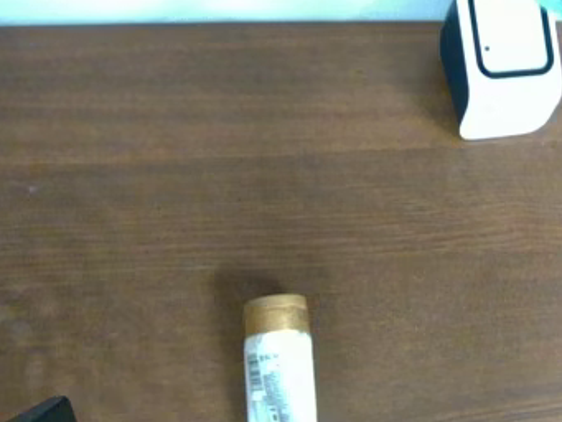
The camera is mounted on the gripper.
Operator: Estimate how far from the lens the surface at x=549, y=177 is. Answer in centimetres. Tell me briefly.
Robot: The distance from the camera to the surface at x=549, y=177 is 47.9cm.
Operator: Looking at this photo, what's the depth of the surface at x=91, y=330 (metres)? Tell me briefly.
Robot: In this image, the depth of the surface at x=91, y=330 is roughly 0.424m.
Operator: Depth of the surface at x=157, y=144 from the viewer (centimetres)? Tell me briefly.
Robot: The surface at x=157, y=144 sits 48.7cm from the camera.
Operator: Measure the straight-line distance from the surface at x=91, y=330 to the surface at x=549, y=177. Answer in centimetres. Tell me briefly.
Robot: distance from the surface at x=91, y=330 to the surface at x=549, y=177 is roughly 41.9cm
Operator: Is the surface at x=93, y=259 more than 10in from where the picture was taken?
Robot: yep
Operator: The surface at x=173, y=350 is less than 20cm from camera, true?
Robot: nope
